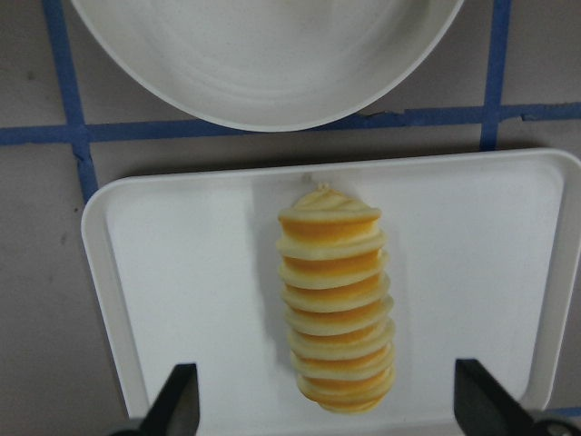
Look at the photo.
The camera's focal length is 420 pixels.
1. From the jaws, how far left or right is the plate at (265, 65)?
27mm to the left
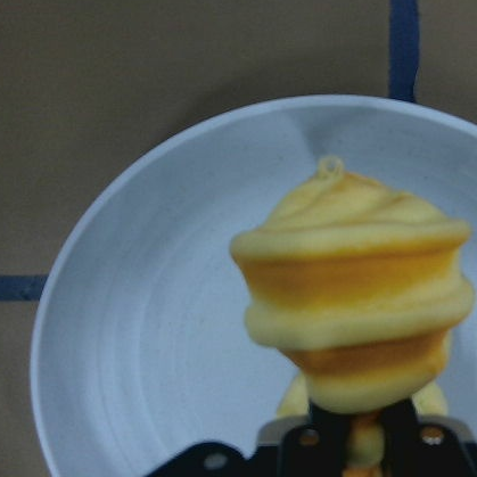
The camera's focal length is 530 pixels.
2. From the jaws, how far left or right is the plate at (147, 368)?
73mm to the left
